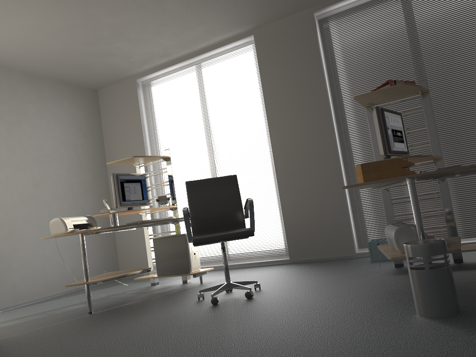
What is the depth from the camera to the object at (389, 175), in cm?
257.6
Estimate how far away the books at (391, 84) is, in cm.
347.6
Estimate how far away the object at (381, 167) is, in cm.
258.1
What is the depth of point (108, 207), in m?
4.20
